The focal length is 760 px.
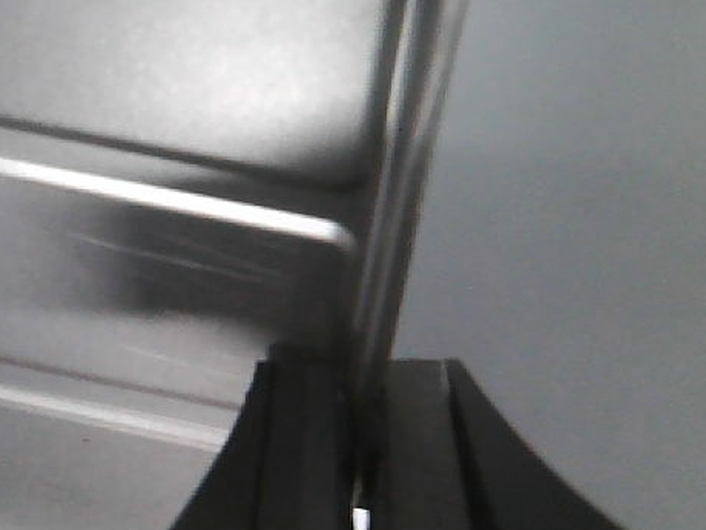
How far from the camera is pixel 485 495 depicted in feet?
0.26

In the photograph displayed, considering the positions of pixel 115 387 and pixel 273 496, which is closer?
pixel 273 496

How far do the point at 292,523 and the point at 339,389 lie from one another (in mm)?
29

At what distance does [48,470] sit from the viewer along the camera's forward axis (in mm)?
150

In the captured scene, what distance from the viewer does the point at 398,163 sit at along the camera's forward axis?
0.382 ft

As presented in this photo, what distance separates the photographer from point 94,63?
118 mm

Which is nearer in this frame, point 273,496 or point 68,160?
point 273,496

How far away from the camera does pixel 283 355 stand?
0.420 ft

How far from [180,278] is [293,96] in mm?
37

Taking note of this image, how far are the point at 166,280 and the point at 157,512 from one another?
51 millimetres

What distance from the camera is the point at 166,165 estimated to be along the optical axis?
4.85 inches

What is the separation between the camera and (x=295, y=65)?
0.380ft

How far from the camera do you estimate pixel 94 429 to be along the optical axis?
0.14 meters

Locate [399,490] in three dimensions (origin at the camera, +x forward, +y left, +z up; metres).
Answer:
(0.085, -0.005, -0.025)

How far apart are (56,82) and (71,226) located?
0.078 feet

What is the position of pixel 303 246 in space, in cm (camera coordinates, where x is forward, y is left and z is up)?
(12.3, 0.8, 0.3)

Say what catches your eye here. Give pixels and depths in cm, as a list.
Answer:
- tray [91, 172]: 12.4 cm
